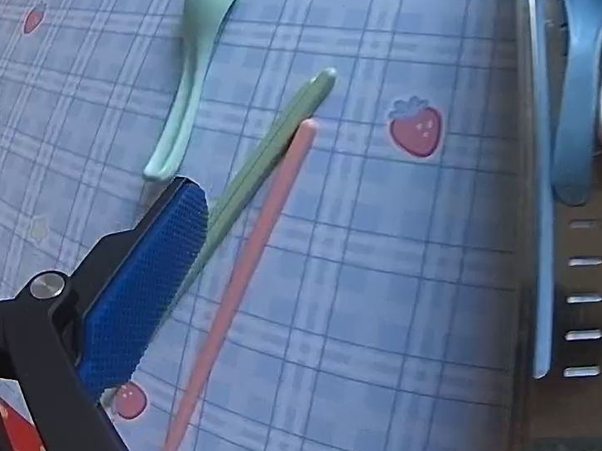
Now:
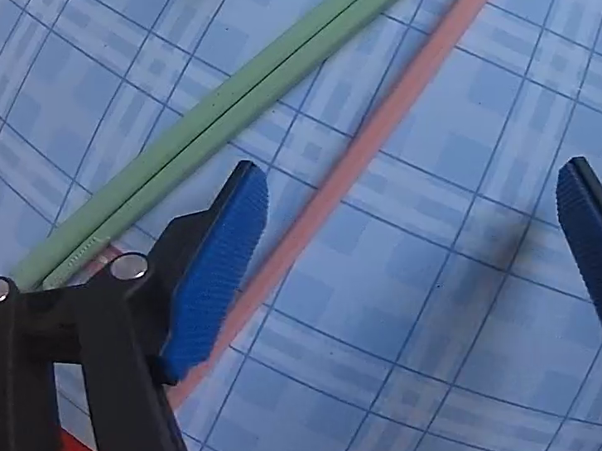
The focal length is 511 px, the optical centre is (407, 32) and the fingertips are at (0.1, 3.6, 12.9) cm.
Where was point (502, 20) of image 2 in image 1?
[290, 222]
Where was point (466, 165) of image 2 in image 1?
[283, 311]
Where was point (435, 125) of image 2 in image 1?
[262, 292]
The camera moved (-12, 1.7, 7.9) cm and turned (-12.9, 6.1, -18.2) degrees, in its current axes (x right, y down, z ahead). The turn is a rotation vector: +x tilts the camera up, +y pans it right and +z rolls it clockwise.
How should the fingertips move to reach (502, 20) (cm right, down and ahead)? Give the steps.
Same point in image 1: (290, 222)
Lens distortion: noticeable, but triangulation still works here
Corrected for the turn = (290, 222) rotated by (12.9, -6.1, 18.2) degrees = (203, 52)
Shift in x = 203 − 502 = -299 px
Pixels from centre = 203 − 407 = -204 px
Depth = (focal length × move right − pixels from centre × move ahead) / shift = (511 × (-12) − (-204) × 7.9) / (-299) = (-6132 − (-1611.6)) / (-299) = -4520.4 / (-299) = 15.1 cm
Right of the camera = (x − centre x) × depth / focal length = (502 − 407) × 15.1 / 511 = 2.8 cm
Down from the camera = (y − centre y) × depth / focal length = (20 − 32) × 15.1 / 511 = -0.4 cm
From the fingertips = (right, down, depth) − fingertips = (2.8, -0.4, 15.1) − (0.1, 3.6, 12.9) = (2.7, -4.0, 2.2) cm
Between the fingers? no
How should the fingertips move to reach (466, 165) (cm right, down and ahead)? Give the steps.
Same point in image 1: (283, 311)
Lens distortion: too large to triangulate
Depth ≈ 13.0 cm
Right of the camera = (x − centre x) × depth / focal length = (466 − 407) × 13.0 / 511 = 1.5 cm
Down from the camera = (y − centre y) × depth / focal length = (165 − 32) × 13.0 / 511 = 3.4 cm
From the fingertips = (right, down, depth) − fingertips = (1.5, 3.4, 13.0) − (0.1, 3.6, 12.9) = (1.4, -0.2, 0.1) cm
Between the fingers? yes
